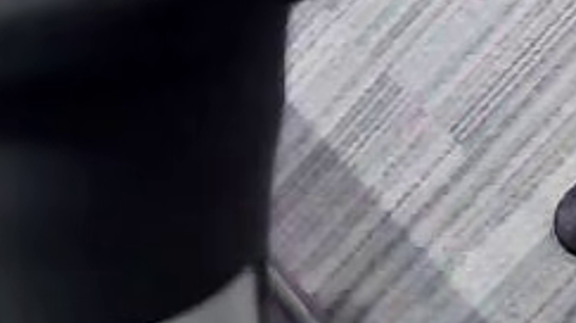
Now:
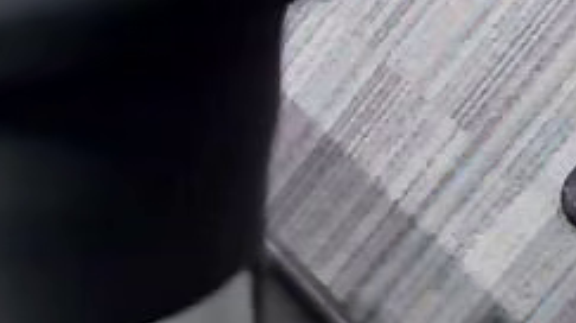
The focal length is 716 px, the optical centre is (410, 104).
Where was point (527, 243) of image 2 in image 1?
[517, 263]
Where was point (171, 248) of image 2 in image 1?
on the gripper
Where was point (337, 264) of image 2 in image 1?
[326, 271]
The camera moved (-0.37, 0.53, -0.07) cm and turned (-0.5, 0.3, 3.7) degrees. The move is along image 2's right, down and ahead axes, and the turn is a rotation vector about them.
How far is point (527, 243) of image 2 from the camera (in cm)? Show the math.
Match in image 1: (517, 263)
Lens distortion: small
With the camera's turn undone = (517, 263) rotated by (0.5, -0.3, -3.7) degrees = (523, 249)
Disparity in y = 249 - 243 = 6 px, too small to triangulate
Depth by eye ~ 61.6 cm
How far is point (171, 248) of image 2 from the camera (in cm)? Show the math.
Match in image 1: it moves with the camera, so can't triangulate
Depth by eye ~ 6.2 cm
